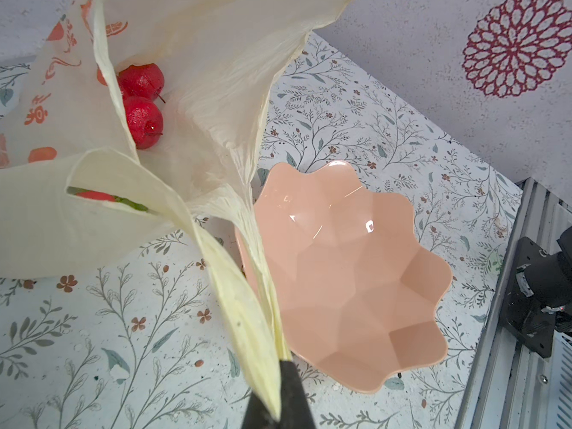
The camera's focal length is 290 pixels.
Q: The spot at pixel (556, 290) and the spot at pixel (535, 232): which of them is farther from the lens?
A: The spot at pixel (535, 232).
Q: From the spot at pixel (532, 31), how far is the spot at pixel (556, 290)?
A: 44.0 centimetres.
Q: Checking: how far is the spot at pixel (532, 31) from my camera right now?
A: 53.4 centimetres.
Q: how far away is the spot at pixel (533, 170) from the camera in this shot
A: 63.3 centimetres.
Q: How far away does the spot at pixel (537, 89) sit from the point where this was shot?
A: 56.8 centimetres.
Q: Quick one: depth of the spot at pixel (465, 26)?
A: 58.8 centimetres.
Q: What is the depth value of the spot at pixel (519, 68)?
A: 56.8 centimetres.
